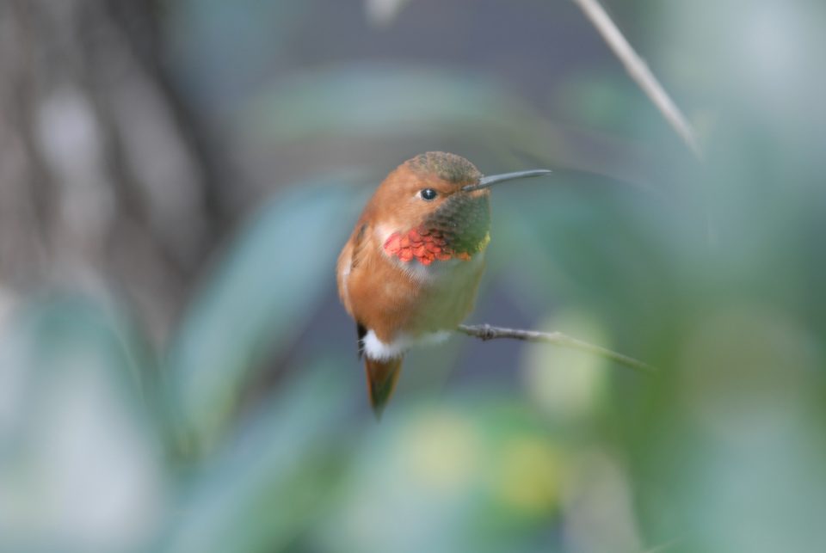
Tell me how far into the scene the hummingbird at pixel (416,260) sits, measured from the camera. (in mm) Just the number. 346
Tell me how far into the scene the pale twig at pixel (556,341) sits, measured from the camera. (in mm) Just the number. 324
Tell me how far into the scene point (818,261) sits, measured from the camera. (in mm) Just the number. 265
